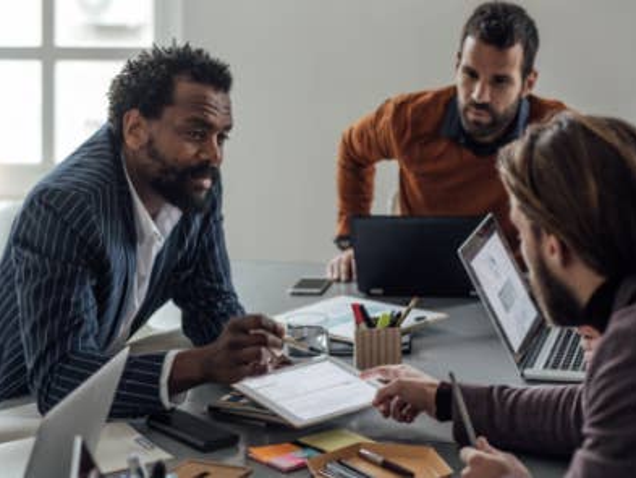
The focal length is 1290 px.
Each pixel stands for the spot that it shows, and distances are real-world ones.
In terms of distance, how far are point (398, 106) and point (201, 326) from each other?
3.89 ft

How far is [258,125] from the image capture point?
14.5 ft

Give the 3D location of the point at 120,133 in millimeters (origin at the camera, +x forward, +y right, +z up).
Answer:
(2400, -368, 196)

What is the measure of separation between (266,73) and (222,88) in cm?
196

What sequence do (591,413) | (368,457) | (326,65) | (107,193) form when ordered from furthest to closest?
(326,65) → (107,193) → (368,457) → (591,413)

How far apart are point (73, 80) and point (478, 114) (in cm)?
179

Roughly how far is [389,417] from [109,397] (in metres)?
0.58

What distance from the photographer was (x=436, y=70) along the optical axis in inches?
169

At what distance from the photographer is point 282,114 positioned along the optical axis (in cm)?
440

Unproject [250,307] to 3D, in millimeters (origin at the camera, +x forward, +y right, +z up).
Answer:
(2902, -152, -153)

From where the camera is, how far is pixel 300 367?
2.24m

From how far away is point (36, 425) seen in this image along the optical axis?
1962 millimetres

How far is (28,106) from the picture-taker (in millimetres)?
4594

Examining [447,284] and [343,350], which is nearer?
[343,350]

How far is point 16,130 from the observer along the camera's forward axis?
4.63 meters

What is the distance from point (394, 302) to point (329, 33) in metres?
1.61

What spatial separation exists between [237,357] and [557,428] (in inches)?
20.7

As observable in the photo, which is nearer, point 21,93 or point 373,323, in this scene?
point 373,323

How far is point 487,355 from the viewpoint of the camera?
8.26 ft

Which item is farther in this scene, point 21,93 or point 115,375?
point 21,93

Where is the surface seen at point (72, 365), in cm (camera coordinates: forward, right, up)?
(206, -39, -20)

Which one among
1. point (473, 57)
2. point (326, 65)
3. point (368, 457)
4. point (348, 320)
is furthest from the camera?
point (326, 65)

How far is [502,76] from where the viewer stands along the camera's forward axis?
3.32 meters
